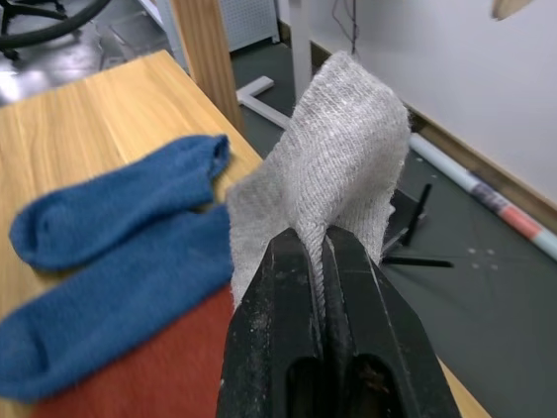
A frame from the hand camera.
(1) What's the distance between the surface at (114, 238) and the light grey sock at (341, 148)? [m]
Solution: about 0.232 metres
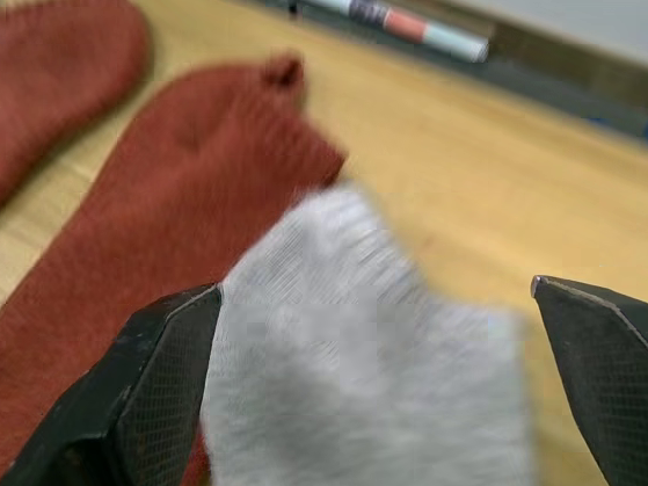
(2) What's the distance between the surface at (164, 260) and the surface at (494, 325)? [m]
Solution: about 0.097 metres
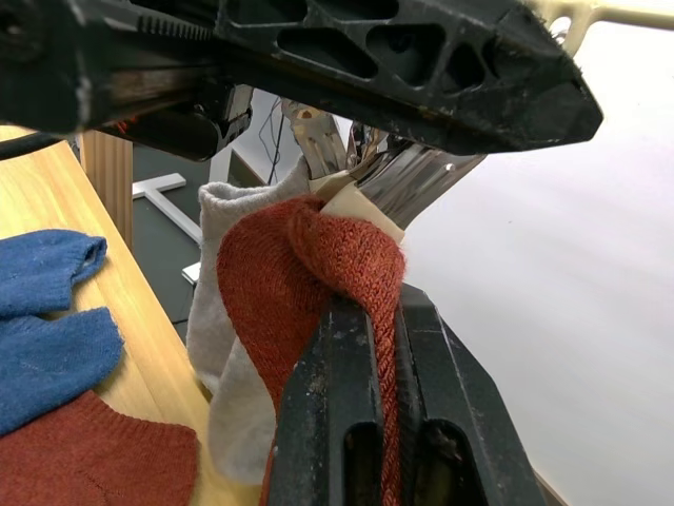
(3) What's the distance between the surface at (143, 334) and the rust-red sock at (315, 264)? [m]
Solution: about 0.246 metres
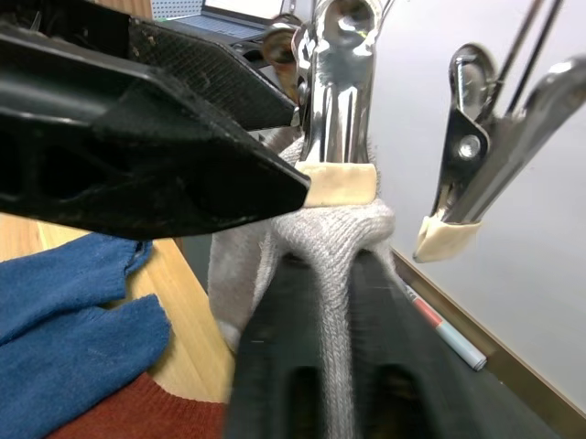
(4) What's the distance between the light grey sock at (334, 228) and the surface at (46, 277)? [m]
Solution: about 0.303 metres
